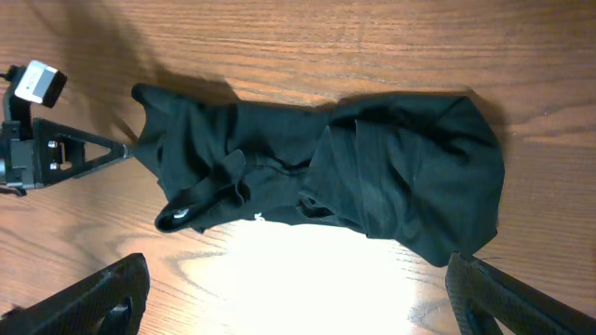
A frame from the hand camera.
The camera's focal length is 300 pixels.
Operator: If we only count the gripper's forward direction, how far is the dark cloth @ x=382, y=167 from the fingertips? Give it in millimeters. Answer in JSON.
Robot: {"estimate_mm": 190}
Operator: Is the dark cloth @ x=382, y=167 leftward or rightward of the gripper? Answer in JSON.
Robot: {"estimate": "right"}
